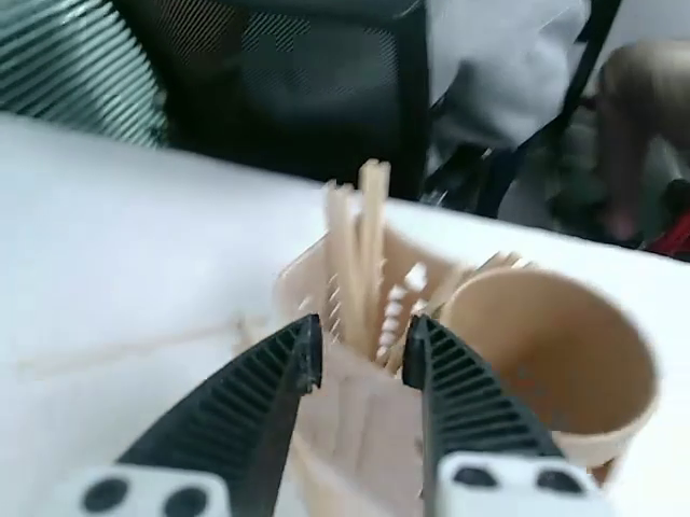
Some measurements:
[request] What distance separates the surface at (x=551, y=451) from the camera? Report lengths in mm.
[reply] 84
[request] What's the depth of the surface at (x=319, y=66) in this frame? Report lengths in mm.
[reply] 537
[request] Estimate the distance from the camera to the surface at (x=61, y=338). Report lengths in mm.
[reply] 363
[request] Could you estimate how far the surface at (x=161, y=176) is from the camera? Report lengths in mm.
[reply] 496
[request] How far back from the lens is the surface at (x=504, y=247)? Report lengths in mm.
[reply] 454
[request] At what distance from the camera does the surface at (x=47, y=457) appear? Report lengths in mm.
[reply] 307
